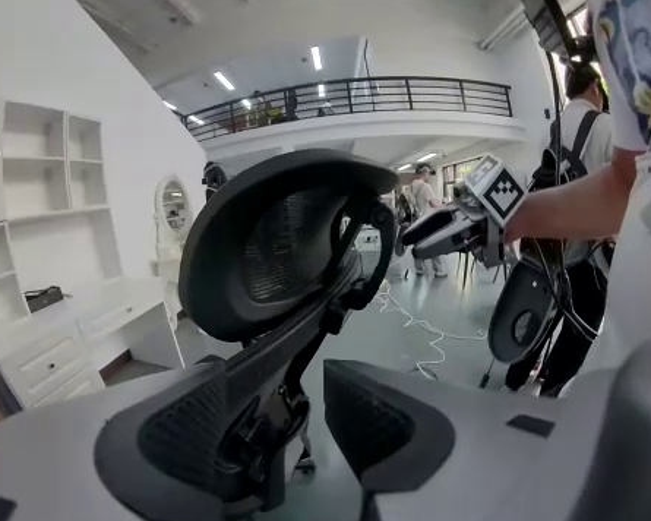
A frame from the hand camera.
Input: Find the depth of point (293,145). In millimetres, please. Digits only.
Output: 4189
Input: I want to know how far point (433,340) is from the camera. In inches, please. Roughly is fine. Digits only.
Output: 66
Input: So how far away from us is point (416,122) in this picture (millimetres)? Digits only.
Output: 4027
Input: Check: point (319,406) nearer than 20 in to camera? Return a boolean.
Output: False
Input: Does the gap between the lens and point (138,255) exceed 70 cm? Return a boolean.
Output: True
